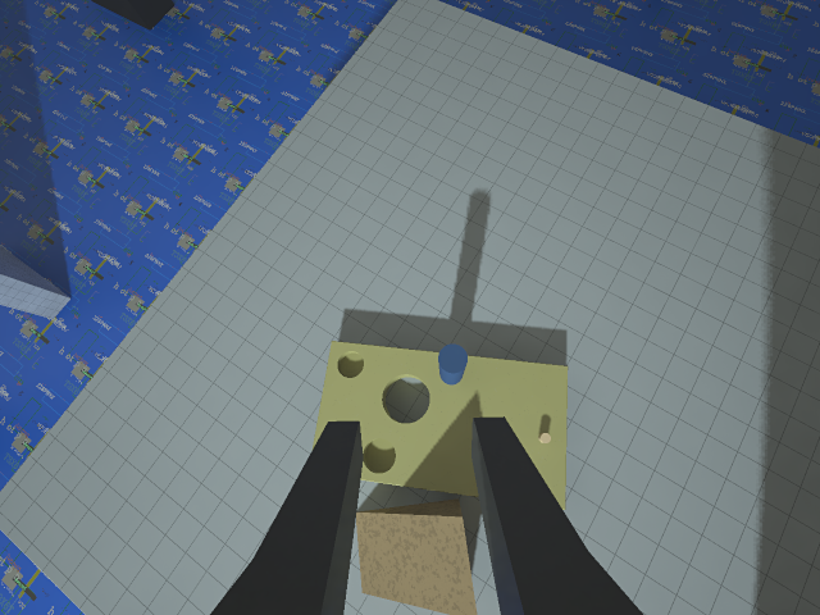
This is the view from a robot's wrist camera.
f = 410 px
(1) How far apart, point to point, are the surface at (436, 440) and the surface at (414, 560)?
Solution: 77 millimetres.
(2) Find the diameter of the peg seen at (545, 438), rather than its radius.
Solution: 7 millimetres.
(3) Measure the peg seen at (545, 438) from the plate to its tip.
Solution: 8 millimetres.
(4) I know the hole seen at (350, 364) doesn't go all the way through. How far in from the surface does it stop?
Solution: 9 millimetres.
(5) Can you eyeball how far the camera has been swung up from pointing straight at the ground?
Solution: 17°.
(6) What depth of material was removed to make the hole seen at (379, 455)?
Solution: 10 millimetres.
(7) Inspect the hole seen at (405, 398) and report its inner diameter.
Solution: 37 millimetres.
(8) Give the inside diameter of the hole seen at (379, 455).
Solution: 25 millimetres.
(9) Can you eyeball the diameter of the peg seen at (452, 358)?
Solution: 18 millimetres.
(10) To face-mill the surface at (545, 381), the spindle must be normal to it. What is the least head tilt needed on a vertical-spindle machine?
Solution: 0°.
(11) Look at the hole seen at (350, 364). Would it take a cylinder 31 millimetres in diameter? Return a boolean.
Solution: False
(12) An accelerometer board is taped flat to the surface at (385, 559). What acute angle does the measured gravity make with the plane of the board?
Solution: 50°.
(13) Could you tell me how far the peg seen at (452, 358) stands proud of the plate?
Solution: 69 millimetres.
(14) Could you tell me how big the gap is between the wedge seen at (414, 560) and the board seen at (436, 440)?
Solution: 5 millimetres.
